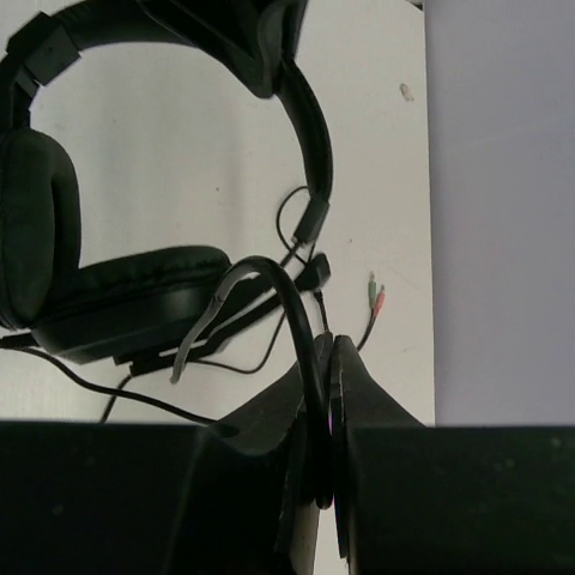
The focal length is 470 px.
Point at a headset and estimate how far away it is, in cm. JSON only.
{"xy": [127, 308], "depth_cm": 20.7}
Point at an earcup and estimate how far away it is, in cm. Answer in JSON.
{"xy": [31, 180], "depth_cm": 19.7}
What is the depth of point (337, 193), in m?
0.587
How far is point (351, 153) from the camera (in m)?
0.611
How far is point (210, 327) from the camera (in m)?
0.229
